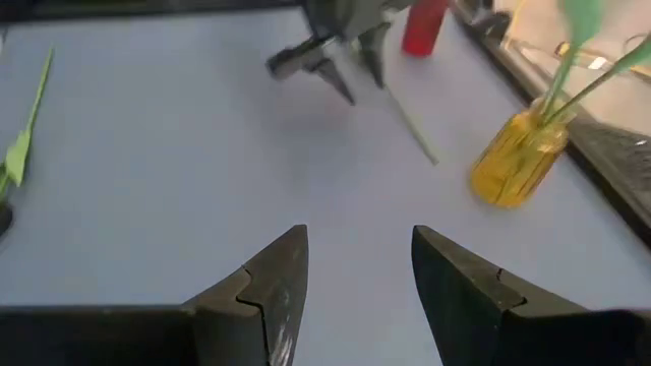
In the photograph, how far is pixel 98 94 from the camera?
433mm

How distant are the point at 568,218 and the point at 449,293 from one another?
0.358 meters

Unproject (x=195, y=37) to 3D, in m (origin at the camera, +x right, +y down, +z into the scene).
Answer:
(-0.218, -0.239, 0.528)

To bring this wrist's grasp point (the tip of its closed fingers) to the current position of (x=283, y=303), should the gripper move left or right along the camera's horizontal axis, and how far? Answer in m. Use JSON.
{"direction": "left", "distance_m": 0.021}

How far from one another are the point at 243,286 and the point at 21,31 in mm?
693

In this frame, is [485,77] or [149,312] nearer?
[149,312]

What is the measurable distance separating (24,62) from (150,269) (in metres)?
0.406

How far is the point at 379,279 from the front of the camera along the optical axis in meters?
0.302

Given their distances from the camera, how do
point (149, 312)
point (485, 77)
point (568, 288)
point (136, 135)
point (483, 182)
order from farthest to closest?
point (485, 77) → point (136, 135) → point (483, 182) → point (568, 288) → point (149, 312)

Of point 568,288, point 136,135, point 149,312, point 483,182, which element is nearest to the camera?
point 149,312

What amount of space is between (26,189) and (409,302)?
40.2cm

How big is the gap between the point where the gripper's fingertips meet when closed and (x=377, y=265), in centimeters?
21.1

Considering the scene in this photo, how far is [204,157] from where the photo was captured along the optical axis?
1.240 feet

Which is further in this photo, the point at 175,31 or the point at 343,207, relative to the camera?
the point at 175,31

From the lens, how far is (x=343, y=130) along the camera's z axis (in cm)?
41.6

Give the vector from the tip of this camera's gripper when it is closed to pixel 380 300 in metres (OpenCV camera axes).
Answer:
(0.034, 0.084, 0.181)

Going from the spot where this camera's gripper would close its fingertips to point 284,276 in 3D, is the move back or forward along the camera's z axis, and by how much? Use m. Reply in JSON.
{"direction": "back", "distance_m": 0.038}

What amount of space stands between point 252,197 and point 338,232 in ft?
0.323

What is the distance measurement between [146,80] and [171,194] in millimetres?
209

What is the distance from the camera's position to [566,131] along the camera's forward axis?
295 millimetres

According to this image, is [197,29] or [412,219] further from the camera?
[197,29]

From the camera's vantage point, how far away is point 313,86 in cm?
46.5

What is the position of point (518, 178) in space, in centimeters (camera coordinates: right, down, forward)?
(18.8, -0.7, 32.7)

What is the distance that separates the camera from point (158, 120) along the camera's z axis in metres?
0.410

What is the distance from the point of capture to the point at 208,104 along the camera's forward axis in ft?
1.420

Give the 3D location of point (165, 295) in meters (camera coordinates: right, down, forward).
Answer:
(-0.144, 0.096, 0.284)

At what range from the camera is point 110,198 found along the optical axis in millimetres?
339
